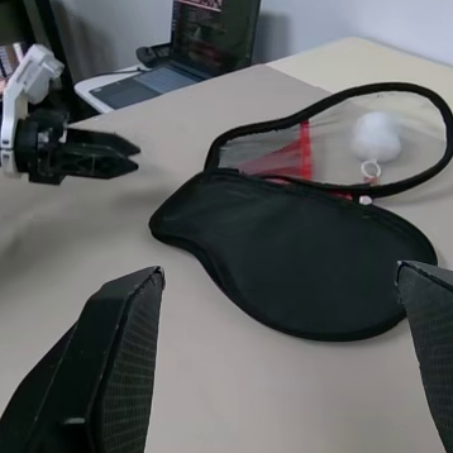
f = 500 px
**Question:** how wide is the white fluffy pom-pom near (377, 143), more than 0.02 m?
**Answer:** yep

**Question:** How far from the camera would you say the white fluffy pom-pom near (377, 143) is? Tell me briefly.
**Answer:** The camera is separated from the white fluffy pom-pom near (377, 143) by 561 mm.

